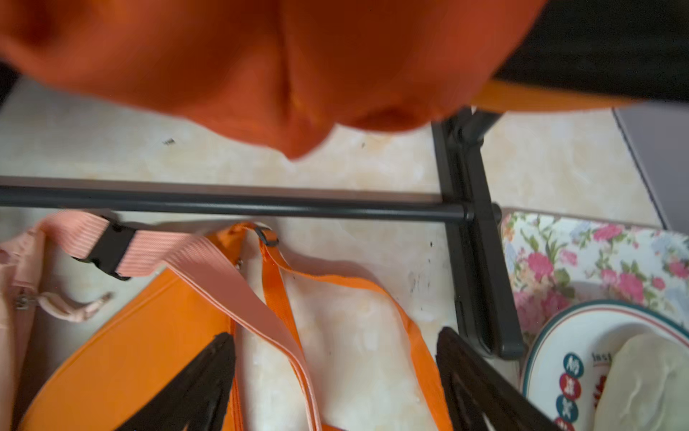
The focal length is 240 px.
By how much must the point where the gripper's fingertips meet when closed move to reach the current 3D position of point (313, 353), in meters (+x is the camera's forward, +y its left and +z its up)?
(0.117, 0.024, -0.069)

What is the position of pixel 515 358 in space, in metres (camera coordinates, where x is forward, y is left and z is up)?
(0.190, -0.142, -0.111)

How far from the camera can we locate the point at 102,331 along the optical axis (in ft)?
0.62

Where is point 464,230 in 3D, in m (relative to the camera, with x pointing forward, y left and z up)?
(0.235, -0.126, -0.021)

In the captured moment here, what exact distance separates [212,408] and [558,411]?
273 mm

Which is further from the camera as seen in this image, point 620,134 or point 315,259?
point 620,134

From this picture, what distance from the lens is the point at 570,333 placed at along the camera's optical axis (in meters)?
0.22

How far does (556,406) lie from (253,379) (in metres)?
0.25

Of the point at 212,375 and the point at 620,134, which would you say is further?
the point at 620,134

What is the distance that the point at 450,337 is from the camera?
90 mm

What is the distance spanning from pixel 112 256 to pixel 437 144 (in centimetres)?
35.6

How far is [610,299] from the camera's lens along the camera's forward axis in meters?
0.24

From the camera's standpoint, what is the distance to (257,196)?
233 millimetres

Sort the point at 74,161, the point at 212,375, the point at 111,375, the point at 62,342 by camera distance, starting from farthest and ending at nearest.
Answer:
the point at 74,161 > the point at 62,342 > the point at 111,375 > the point at 212,375

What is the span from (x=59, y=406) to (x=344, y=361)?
8.07 inches

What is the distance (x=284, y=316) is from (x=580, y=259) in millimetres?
308

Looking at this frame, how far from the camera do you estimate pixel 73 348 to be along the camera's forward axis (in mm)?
208

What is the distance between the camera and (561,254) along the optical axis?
255 millimetres

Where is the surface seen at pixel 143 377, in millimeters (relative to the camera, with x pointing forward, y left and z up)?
(179, 142, -118)

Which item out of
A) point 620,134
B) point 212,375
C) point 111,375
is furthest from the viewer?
point 620,134

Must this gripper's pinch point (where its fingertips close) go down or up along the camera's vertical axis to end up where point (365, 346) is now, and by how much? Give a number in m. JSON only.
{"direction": "down", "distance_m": 0.066}

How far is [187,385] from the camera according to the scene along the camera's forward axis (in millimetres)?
71

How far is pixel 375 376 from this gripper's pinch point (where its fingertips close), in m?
0.15

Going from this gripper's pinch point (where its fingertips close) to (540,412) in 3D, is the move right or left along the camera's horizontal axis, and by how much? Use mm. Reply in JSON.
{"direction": "right", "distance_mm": 46}

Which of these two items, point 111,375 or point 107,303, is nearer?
point 111,375

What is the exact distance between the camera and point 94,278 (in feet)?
0.75

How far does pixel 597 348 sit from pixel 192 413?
32.0cm
